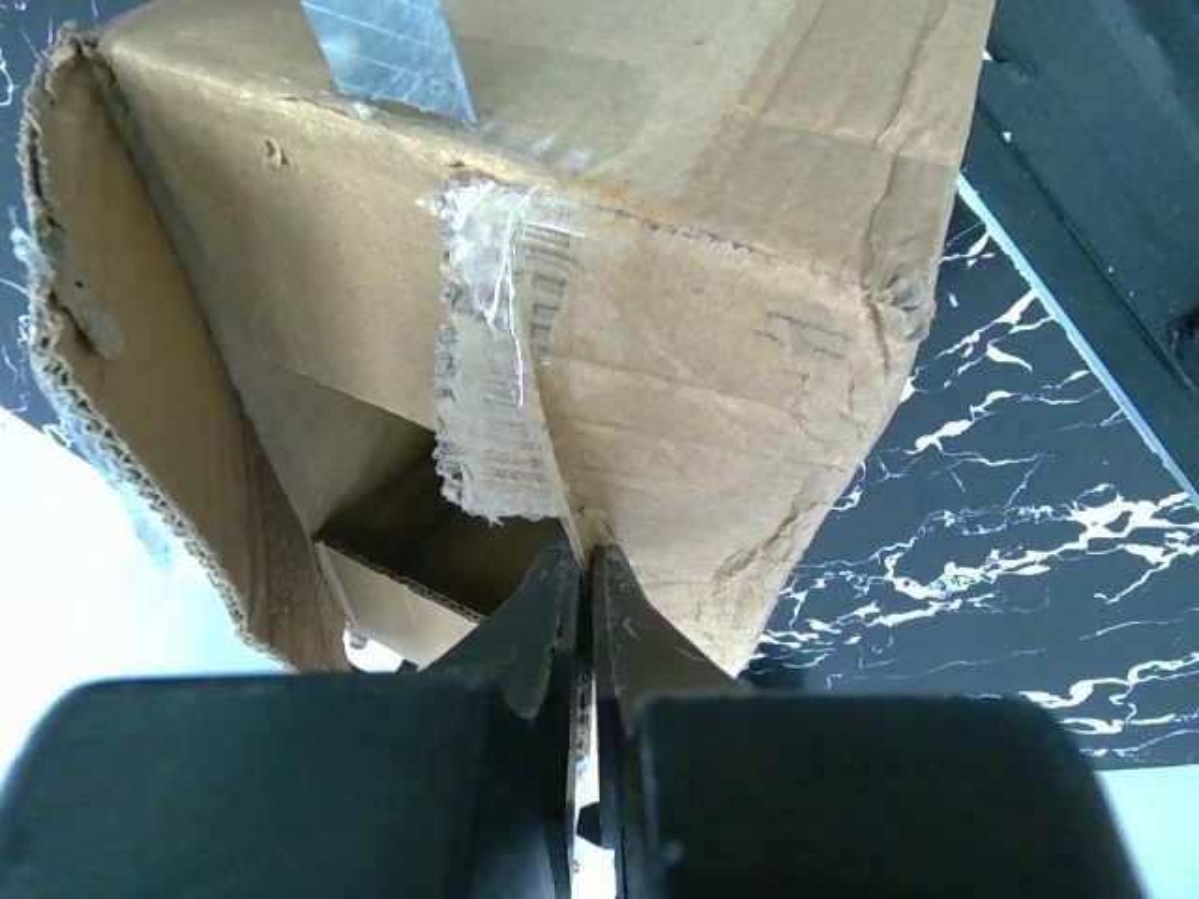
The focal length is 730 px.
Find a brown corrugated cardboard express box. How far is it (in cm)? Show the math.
Location: (626, 304)
Opposite edges: (34, 335), (922, 335)
Span in pixels = 922 - 34 = 888 px
Real span ≈ 13.9 cm
Depth = focal length × real span / span in pixels = 730 × 13.9 / 888 = 11.4 cm
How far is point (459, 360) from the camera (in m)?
0.123
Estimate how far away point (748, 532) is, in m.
0.139
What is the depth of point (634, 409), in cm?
12.3
